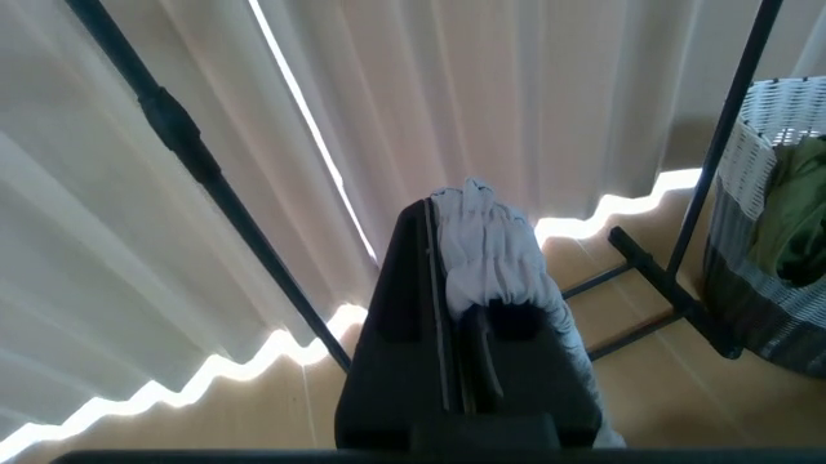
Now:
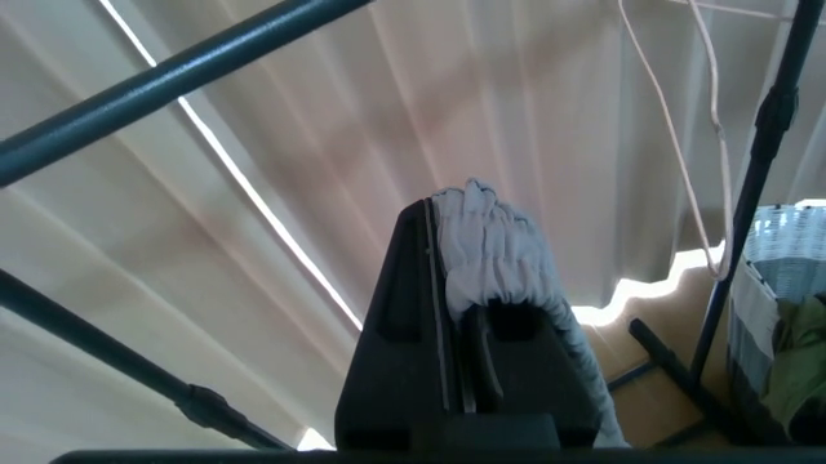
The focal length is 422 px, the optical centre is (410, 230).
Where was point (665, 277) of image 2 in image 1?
[647, 194]
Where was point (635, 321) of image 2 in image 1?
[615, 229]
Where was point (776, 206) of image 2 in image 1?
[773, 81]
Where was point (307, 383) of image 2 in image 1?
hidden
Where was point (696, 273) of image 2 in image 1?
[677, 194]
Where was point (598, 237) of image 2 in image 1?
[590, 125]
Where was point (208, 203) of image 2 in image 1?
out of view
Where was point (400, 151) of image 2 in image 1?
out of view
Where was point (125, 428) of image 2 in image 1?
[71, 279]
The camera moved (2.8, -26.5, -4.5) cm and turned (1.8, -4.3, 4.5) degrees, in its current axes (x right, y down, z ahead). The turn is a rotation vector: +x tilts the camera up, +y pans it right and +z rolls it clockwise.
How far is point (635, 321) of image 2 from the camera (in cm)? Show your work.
In image 1: (615, 229)
Lens distortion: small
With the camera's turn undone = (615, 229) rotated by (-1.8, 4.3, -4.5) degrees = (655, 224)
Parallax in y = 224 - 321 = -97 px
Pixels from centre = 224 - 230 = -6 px
Depth = (focal length * move down - pixels from centre * move ahead) / parallax = (422 * (-26.5) - (-6) * (-4.5)) / (-97) = (-11183 - 27) / (-97) = -11210 / (-97) = 115.6 cm
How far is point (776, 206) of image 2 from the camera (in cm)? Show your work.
In image 1: (773, 81)
Lens distortion: small
With the camera's turn undone = (773, 81) rotated by (-1.8, 4.3, -4.5) degrees = (813, 55)
Parallax in y = 55 - 206 = -151 px
Pixels from centre = 55 - 230 = -175 px
Depth = (focal length * move down - pixels from centre * move ahead) / parallax = (422 * (-26.5) - (-175) * (-4.5)) / (-151) = (-11183 - 787.5) / (-151) = -11970.5 / (-151) = 79.3 cm
